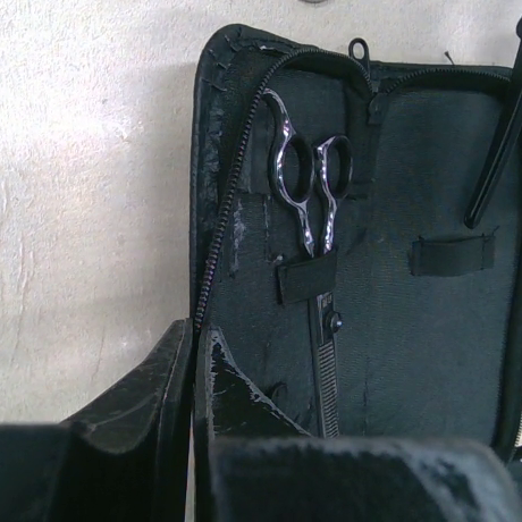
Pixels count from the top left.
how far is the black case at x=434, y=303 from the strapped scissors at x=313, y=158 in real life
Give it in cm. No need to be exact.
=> 10 cm
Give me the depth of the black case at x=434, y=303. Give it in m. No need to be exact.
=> 0.24 m
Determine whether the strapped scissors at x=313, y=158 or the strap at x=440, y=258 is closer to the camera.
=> the strapped scissors
